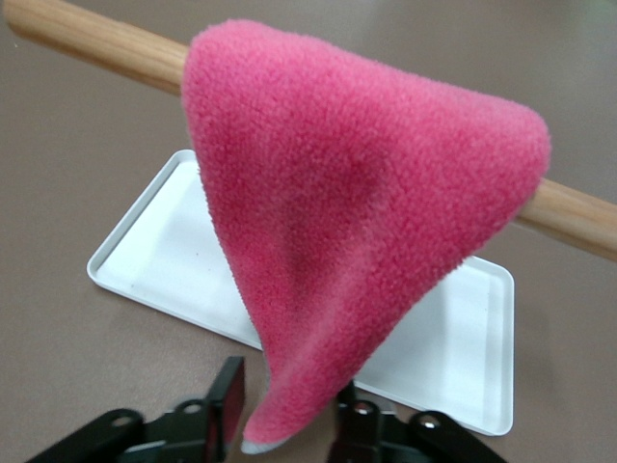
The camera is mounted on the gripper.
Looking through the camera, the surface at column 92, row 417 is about 6.6 in away.
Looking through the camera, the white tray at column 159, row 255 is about 8.5 in away.
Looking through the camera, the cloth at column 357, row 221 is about 4.0 in away.
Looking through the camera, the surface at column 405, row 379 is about 7.9 in away.
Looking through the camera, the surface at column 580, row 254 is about 10.8 in away.
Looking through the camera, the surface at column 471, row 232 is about 3.8 in away.
